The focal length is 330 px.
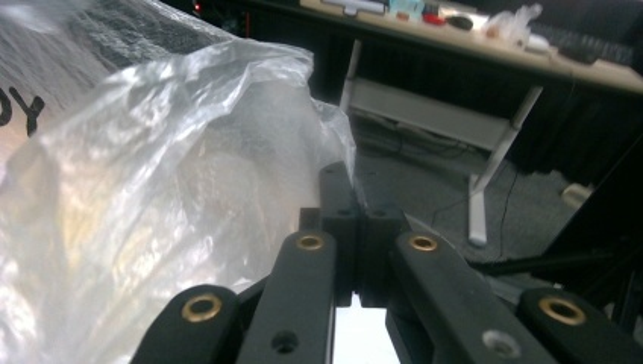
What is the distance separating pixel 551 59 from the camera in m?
0.88

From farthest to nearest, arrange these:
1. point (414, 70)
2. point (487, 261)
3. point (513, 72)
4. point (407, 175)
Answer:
point (407, 175) → point (414, 70) → point (487, 261) → point (513, 72)

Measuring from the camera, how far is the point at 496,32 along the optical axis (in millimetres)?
993

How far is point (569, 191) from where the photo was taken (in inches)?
66.36

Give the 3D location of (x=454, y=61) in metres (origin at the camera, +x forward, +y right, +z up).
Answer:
(0.844, 0.343, 0.310)

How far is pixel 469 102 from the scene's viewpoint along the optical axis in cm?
143.4

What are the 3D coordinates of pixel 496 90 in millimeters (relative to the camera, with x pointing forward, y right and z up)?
(1372, 735, 383)

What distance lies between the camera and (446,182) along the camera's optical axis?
1.64 meters

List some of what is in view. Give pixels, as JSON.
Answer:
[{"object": "plastic bag", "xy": [175, 175]}]

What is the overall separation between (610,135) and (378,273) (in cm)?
198.9

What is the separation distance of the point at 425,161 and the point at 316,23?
3.543 ft

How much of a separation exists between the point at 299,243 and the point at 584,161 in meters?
2.04

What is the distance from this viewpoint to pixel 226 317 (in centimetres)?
5.5

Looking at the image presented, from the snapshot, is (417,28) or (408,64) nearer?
(417,28)

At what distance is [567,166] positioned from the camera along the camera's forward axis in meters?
1.67

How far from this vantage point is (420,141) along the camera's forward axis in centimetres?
188.2

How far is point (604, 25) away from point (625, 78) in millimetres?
531

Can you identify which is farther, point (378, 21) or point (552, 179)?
point (552, 179)
